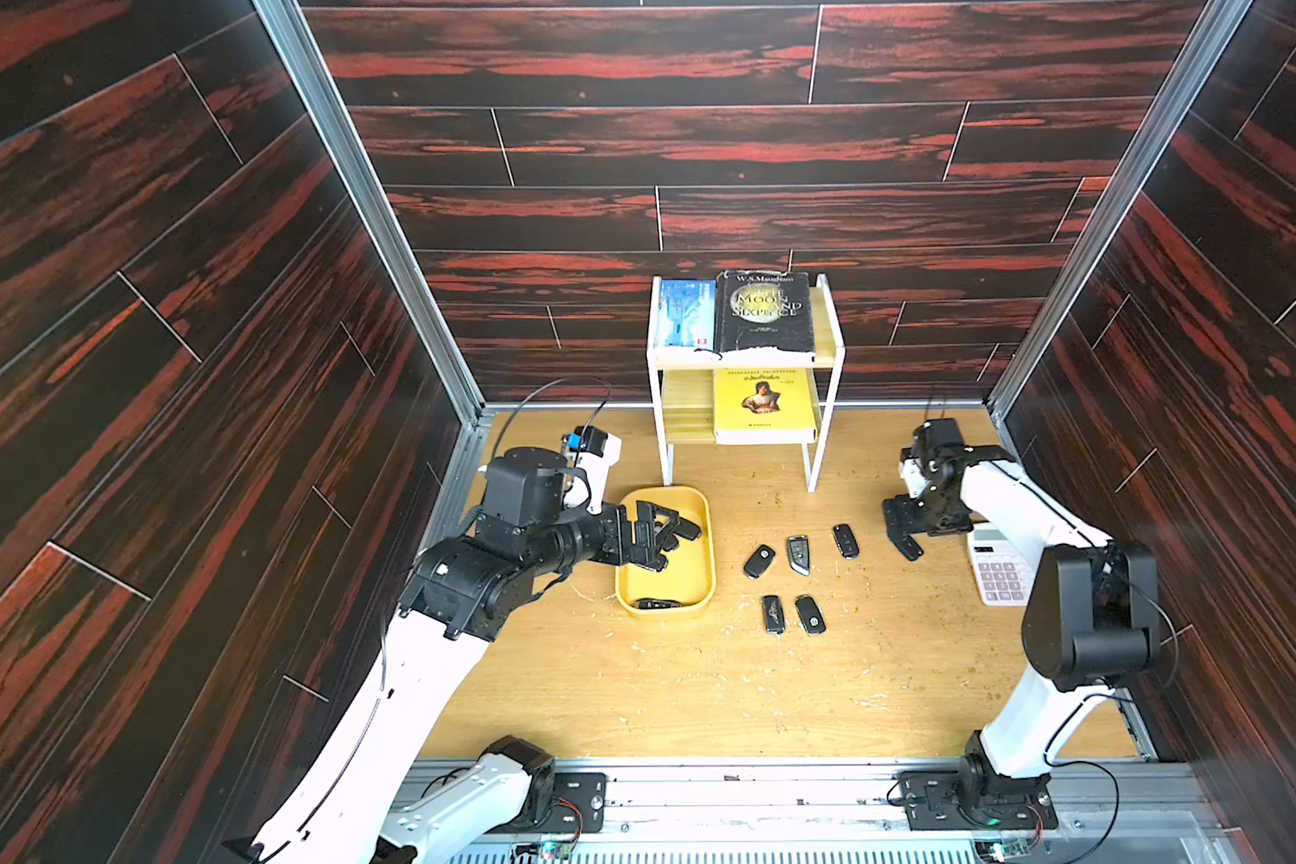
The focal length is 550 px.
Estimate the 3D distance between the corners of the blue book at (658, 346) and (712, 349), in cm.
8.3
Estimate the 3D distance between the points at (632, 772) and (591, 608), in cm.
26.4
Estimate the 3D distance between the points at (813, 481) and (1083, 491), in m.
0.48
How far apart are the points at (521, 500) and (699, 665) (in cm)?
51.9
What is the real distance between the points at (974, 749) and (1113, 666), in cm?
25.9
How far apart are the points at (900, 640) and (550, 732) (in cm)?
56.8
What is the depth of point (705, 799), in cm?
76.7
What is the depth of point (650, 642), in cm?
90.2
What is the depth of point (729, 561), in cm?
99.3
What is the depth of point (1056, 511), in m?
0.57
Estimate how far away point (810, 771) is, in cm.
78.9
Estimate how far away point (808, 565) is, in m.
0.98
